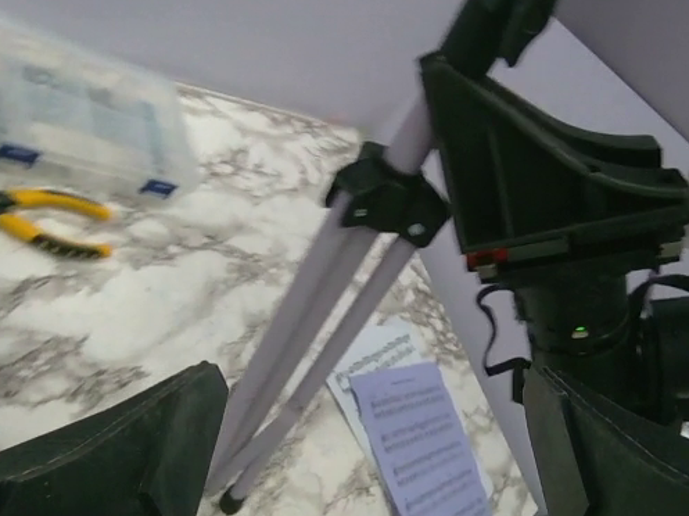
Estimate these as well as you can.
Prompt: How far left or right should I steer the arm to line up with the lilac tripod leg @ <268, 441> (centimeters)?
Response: Estimate: 8.4 centimeters to the left.

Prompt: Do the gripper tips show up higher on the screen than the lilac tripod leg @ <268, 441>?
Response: Yes.

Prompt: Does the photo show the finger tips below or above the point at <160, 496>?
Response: The finger tips appear above the point at <160, 496> in the photo.

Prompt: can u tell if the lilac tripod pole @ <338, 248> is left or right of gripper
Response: Left, that's it.

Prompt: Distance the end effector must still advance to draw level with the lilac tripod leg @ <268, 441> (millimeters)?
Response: Close to 93 millimeters.

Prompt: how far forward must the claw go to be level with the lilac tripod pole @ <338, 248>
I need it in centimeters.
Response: I'd say 11.6 centimeters.

